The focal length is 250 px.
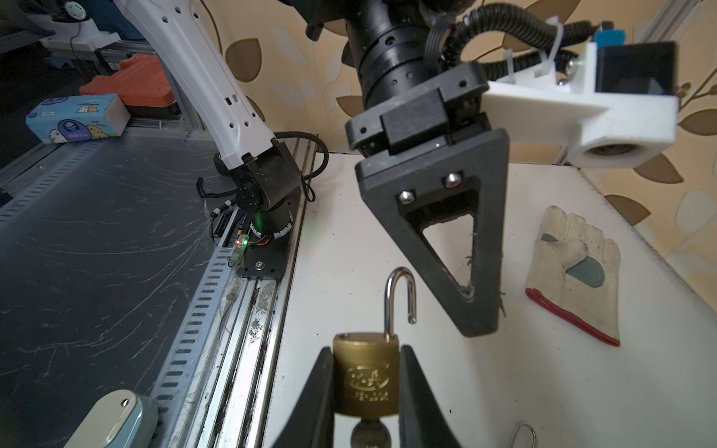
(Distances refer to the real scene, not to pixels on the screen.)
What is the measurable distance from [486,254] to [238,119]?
12.75 inches

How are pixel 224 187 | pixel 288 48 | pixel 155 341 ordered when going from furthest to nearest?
1. pixel 288 48
2. pixel 224 187
3. pixel 155 341

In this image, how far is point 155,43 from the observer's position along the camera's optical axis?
27.1cm

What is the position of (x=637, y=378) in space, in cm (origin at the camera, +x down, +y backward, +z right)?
(20.6, -34.3, 36.9)

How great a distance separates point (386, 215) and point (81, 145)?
2.590 ft

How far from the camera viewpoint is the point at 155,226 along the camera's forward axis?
0.432 meters

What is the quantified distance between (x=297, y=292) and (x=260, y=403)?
133 mm

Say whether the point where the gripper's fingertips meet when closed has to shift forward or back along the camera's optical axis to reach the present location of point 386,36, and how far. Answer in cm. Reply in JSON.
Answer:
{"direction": "forward", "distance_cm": 5.0}

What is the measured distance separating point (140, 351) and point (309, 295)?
0.208 meters

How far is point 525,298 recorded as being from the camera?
40.9 cm

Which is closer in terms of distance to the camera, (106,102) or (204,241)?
(204,241)

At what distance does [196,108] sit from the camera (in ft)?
0.987

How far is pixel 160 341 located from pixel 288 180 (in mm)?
251

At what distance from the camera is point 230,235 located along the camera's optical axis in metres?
0.432

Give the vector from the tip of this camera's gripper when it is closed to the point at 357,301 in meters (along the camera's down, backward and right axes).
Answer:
(0.068, -0.285, -0.013)

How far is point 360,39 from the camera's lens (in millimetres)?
157

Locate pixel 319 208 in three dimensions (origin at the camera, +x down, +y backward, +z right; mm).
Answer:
(-17, -503, -95)

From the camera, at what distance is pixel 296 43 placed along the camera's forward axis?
54.0cm

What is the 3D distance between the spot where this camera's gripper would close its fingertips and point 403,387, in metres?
0.019

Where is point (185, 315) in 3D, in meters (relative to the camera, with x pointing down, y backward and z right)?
(0.124, -0.340, -0.247)

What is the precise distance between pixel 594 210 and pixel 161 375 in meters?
0.836

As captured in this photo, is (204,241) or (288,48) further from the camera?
(288,48)

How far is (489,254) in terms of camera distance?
0.353 feet

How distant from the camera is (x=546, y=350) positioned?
35.7 cm

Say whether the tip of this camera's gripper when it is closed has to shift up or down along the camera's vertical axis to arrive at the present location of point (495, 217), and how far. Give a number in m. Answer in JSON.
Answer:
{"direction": "up", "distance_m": 0.051}

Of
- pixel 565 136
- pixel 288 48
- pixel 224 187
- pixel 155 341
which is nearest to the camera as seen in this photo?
pixel 565 136

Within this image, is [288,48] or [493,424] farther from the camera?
[288,48]
